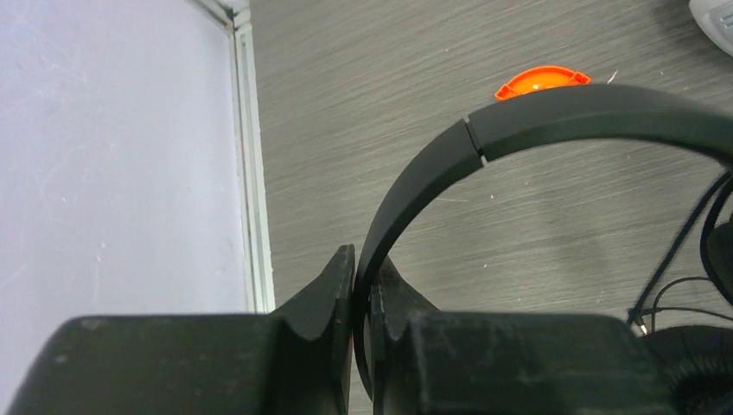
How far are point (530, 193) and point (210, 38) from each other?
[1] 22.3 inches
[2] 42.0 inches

1

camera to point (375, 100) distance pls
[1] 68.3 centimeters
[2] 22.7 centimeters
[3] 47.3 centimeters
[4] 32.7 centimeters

3

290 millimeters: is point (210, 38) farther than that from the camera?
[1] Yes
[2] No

1

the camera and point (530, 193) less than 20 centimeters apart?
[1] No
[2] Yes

1

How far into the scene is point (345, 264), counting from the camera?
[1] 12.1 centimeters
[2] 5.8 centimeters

1

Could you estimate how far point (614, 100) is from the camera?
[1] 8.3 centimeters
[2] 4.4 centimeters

1

